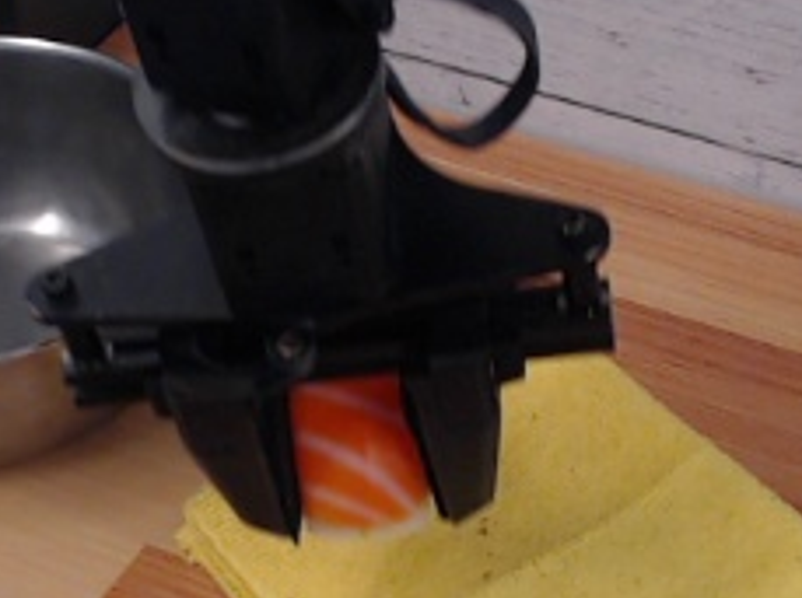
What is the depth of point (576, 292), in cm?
37.9
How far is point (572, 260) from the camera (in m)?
0.367
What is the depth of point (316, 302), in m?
0.367
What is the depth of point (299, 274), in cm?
36.1
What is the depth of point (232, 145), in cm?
32.9
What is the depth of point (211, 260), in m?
0.378
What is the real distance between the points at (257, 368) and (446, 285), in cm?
4.4
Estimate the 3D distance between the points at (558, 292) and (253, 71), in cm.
8.5
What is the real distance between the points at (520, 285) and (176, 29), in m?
0.092
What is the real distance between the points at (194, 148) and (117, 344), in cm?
7.2
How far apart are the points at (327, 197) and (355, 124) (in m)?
0.019
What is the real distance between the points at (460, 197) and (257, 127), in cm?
5.7
